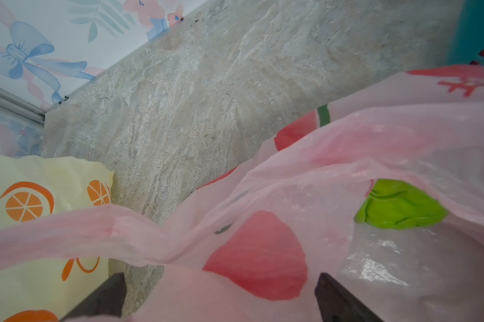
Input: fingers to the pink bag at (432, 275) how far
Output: Approx. 18.4 cm.
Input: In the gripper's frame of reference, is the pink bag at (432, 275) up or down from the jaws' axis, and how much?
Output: 5.6 cm down.
